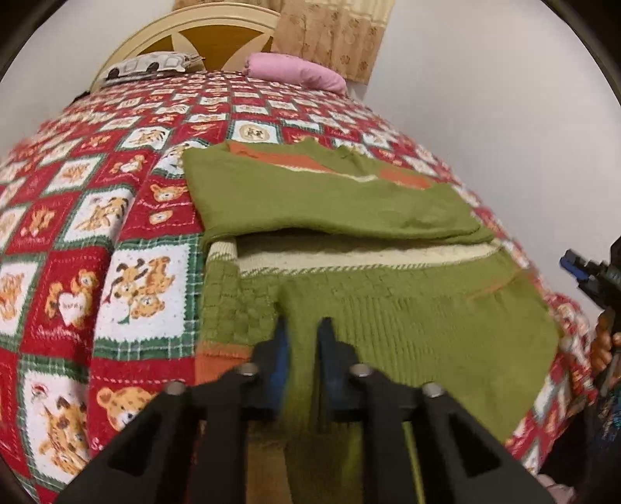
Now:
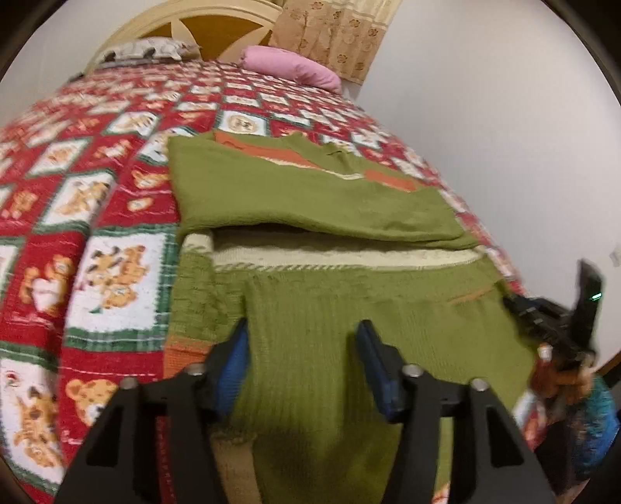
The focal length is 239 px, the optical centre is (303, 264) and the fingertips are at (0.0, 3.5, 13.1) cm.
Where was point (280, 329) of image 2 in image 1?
[309, 331]
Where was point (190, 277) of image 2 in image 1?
[218, 284]
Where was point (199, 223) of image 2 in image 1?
[222, 231]
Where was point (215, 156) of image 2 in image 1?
[230, 166]
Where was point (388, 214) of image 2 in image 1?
[405, 213]
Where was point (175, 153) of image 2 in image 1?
[191, 165]
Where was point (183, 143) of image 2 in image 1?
[197, 155]
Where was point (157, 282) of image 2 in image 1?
[184, 291]
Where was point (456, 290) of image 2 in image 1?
[476, 284]
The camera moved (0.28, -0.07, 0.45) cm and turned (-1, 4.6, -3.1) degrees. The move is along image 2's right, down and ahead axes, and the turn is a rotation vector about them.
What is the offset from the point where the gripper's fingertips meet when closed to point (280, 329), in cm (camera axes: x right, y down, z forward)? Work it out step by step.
Match in image 1: (309, 331)
Lens distortion: small
With the camera's turn undone = (309, 331) rotated by (1, -4.6, 3.1) degrees = (286, 326)
Parallax in x = 286 - 280 = 6 px, too small to triangulate
Estimated depth ≈ 11.7 cm
Right of the camera = (x - centre x) · depth / focal length = (280 - 303) · 11.7 / 239 = -1.1 cm
Down from the camera = (y - centre y) · depth / focal length = (329 - 264) · 11.7 / 239 = 3.2 cm
Offset = (right, down, depth) - fingertips = (-1.1, 3.2, 11.7) - (0.0, 3.5, 13.1) = (-1.1, -0.3, -1.4) cm
Between the fingers? yes
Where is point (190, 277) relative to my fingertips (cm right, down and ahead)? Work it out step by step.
Match in image 1: (218, 284)
Lens distortion: small
With the camera's turn undone = (218, 284) rotated by (1, -4.6, 3.1) degrees = (195, 275)
Parallax in x = 195 - 190 = 5 px, too small to triangulate
Estimated depth ≈ 11.2 cm
Right of the camera ≈ -5.8 cm
Down from the camera ≈ 0.6 cm
Offset = (right, down, depth) - fingertips = (-5.8, 0.6, 11.2) - (0.0, 3.5, 13.1) = (-5.8, -2.9, -1.9) cm
Between the fingers? no
